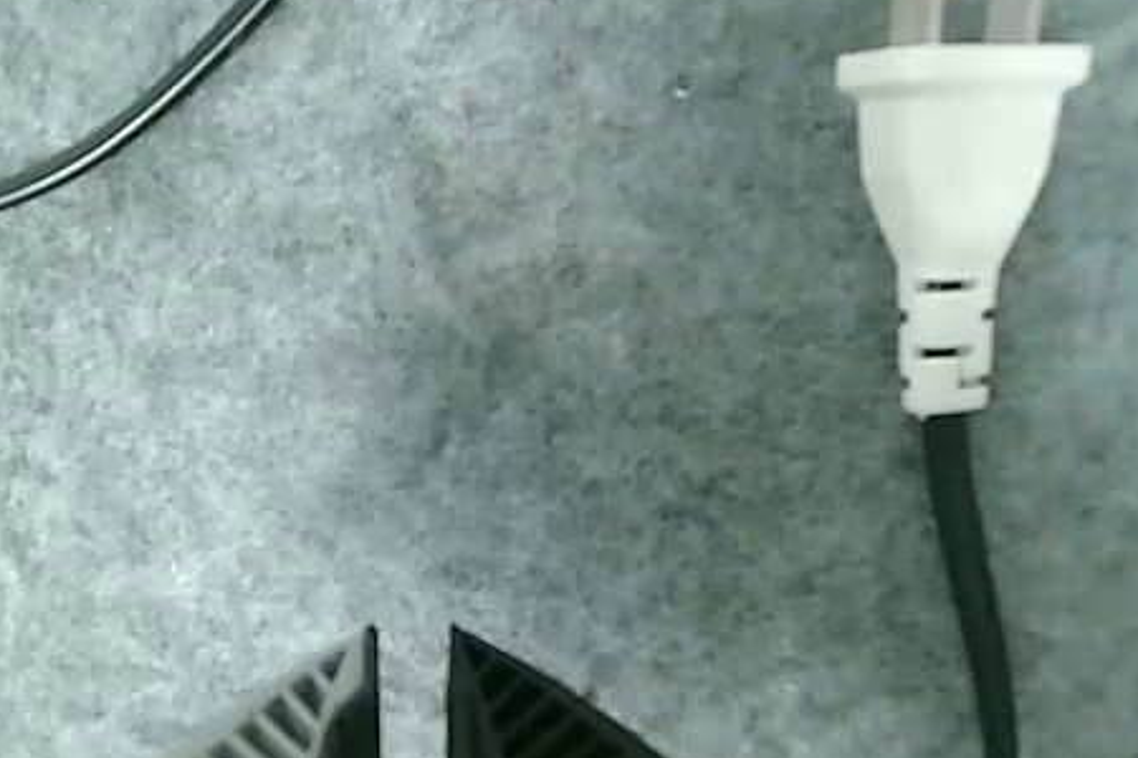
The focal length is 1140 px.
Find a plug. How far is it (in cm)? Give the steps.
Location: (957, 117)
Edge pixels: (859, 113), (1047, 171)
Apparent size = √((1047 - 859)² + (171 - 113)²) = 197 px
Real size ≈ 2.1 cm
Depth = focal length × real size / apparent size = 1140 × 2.1 / 197 = 12.2 cm
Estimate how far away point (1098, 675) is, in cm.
12.8
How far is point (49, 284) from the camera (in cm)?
16.4
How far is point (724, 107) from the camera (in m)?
0.14
